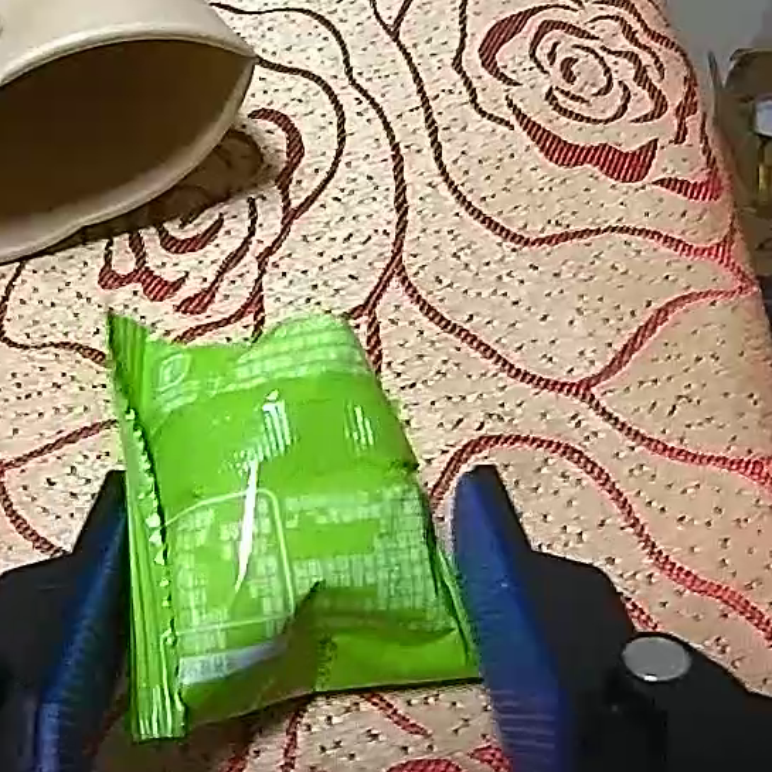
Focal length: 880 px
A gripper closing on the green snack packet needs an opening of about 36 mm.
